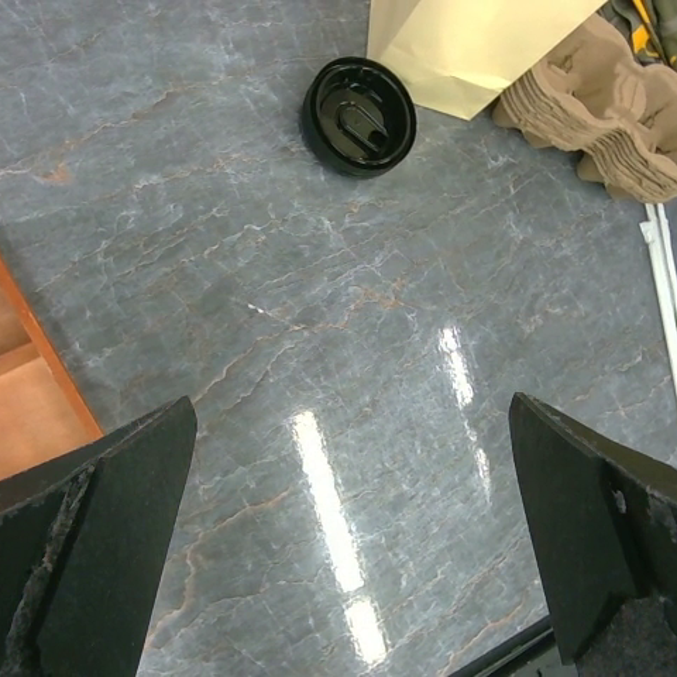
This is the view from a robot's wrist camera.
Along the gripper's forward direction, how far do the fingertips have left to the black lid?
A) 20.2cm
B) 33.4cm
B) 33.4cm
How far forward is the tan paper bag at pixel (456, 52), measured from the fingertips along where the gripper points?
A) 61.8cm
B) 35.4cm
B) 35.4cm
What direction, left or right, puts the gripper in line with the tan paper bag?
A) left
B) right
B) right
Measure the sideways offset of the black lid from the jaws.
right 0.4cm
